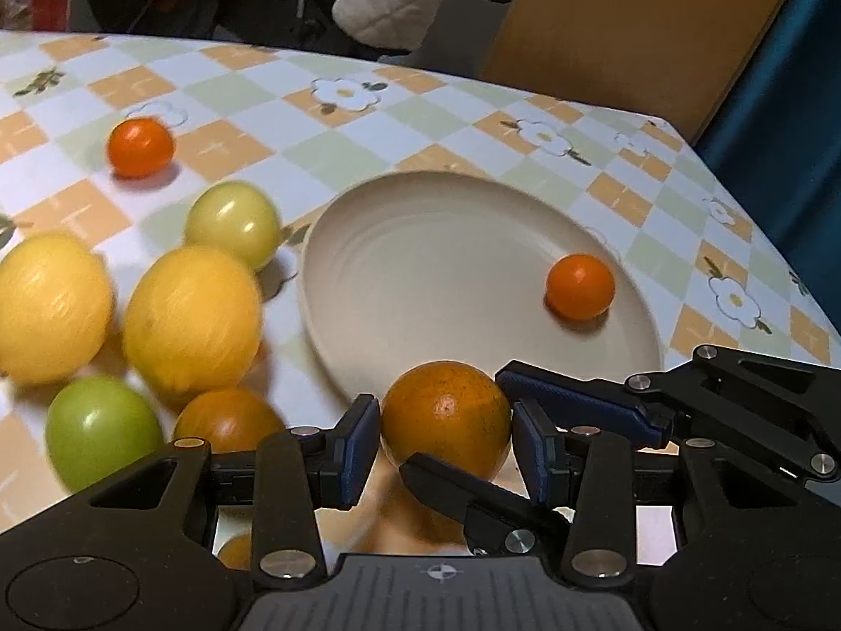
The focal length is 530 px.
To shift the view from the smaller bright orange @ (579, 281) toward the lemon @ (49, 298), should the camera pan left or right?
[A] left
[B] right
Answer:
[A]
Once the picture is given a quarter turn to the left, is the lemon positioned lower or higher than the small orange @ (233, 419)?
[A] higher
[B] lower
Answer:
[B]
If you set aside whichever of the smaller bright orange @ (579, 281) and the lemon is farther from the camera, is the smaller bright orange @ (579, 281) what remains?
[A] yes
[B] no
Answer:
[B]
